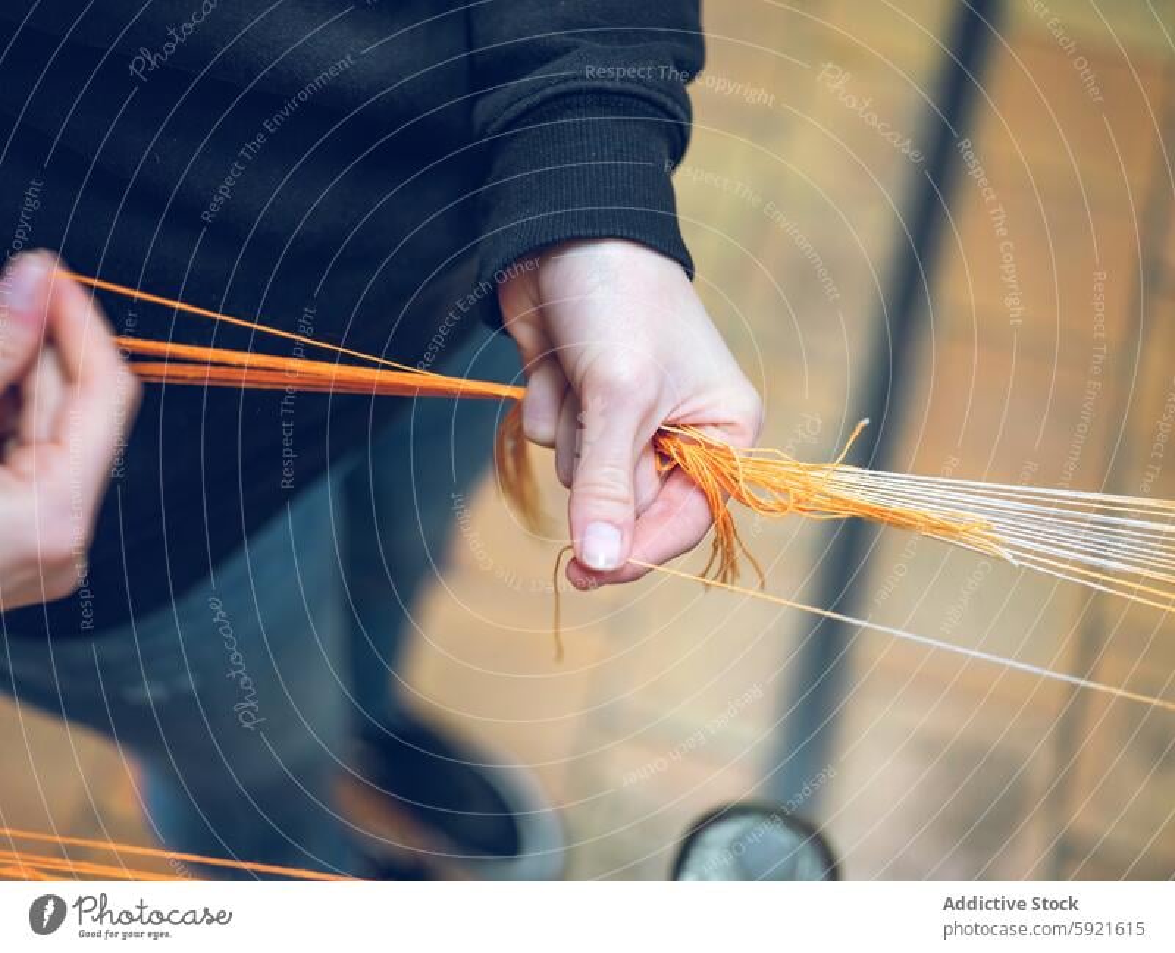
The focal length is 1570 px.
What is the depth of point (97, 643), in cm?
71.6
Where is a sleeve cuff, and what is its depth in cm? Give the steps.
Location: (582, 179)
Endpoints: (482, 210), (683, 149)
Apparent span = √((683 − 482)² + (210 − 149)²) = 210 px
Real span ≈ 8.7 cm
Distance from the camera = focal length × real span ÷ apparent span = 1570 × 8.7 ÷ 210 = 65.0 cm
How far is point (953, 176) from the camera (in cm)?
114.7
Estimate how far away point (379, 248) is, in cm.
67.2
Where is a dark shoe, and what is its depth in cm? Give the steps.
Location: (447, 809)
Endpoints: (350, 774), (561, 853)
Apparent span = √((561 − 350)² + (853 − 774)²) = 225 px
Real span ≈ 13.4 cm
Distance from the camera = focal length × real span ÷ apparent span = 1570 × 13.4 ÷ 225 = 93.5 cm
